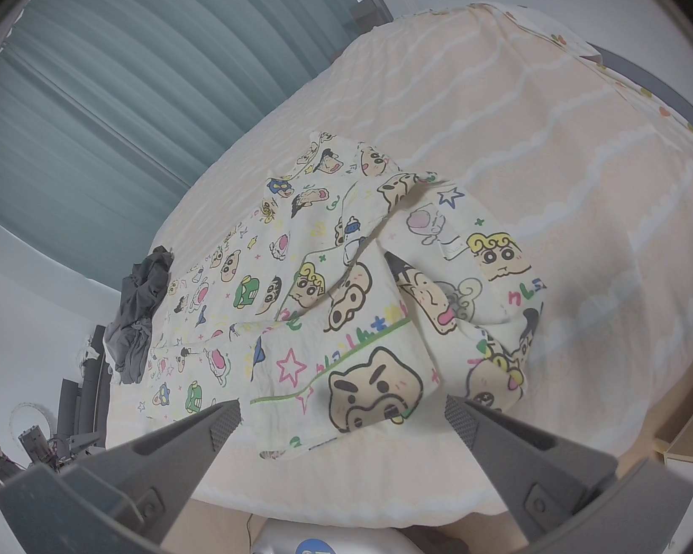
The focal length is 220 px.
**Distance of the spot at 263,203 from the lens? No need to be exact.**
About 32 cm.

**Looking at this photo, is the spot at 259,222 farther from the camera than the spot at 381,492?**
Yes.

**I'd like the distance from the camera to the spot at 250,350. No need to be exact.**
About 20 cm.

**Which is further off, the spot at 164,170 or the spot at 420,464?**
The spot at 164,170.

**Distance, the spot at 263,203 to the spot at 259,222? No need to be exact.**
About 3 cm.

**What is the distance between the camera and the spot at 515,318? No need to be exact.**
About 11 cm.

